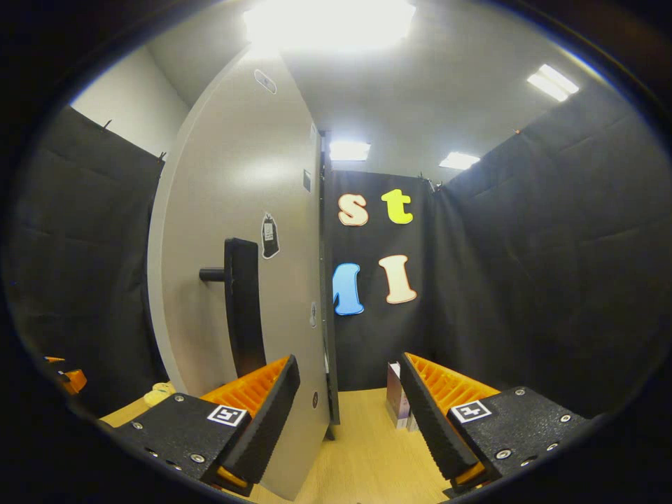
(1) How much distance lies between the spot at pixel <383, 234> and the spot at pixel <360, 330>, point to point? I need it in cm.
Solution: About 61.9 cm.
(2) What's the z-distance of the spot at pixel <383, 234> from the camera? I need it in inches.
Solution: About 49.9 in.
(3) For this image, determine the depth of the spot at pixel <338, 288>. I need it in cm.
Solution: About 117.0 cm.
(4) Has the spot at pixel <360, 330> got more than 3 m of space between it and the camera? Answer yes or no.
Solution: No.
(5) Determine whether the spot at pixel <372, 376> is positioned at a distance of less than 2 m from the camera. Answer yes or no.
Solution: Yes.
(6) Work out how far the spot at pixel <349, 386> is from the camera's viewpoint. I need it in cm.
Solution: About 100.9 cm.
